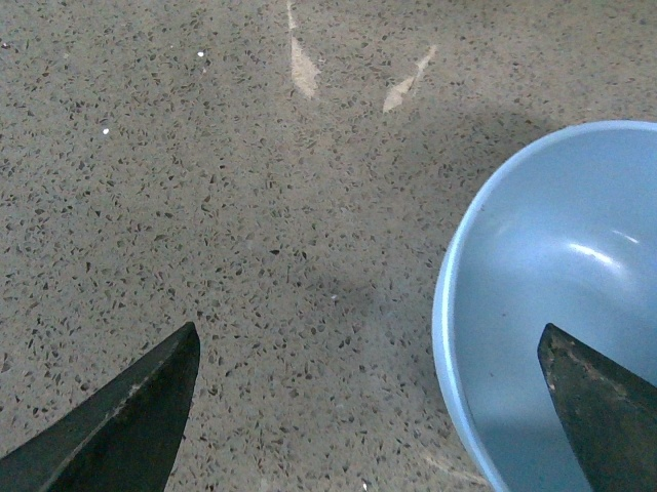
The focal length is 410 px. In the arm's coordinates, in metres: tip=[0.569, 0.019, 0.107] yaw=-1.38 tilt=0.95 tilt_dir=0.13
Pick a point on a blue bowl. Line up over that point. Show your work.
Blue bowl: pixel (552, 245)
Spot straight below the gripper: (336, 371)
Error right in the image ≈ 0.089 m
Error up in the image ≈ 0.050 m
Image right, in the arm's axes = (cos(yaw), sin(yaw)) = (cos(-1.38), sin(-1.38)) = (0.190, -0.982)
Image up, in the arm's axes = (-sin(yaw), cos(yaw)) = (0.982, 0.190)
Move = error right × image right + error up × image up = 0.089 × (0.190, -0.982) + 0.050 × (0.982, 0.190) = (0.066, -0.078) m
New position = tip + move = (0.569, 0.019) + (0.066, -0.078) = (0.635, -0.059) m
Length of the move = √(0.066² + (-0.078)²) = 0.102 m
Lined up before the move (within 0.02 m)? 0.102 ≥ 0.02, so no
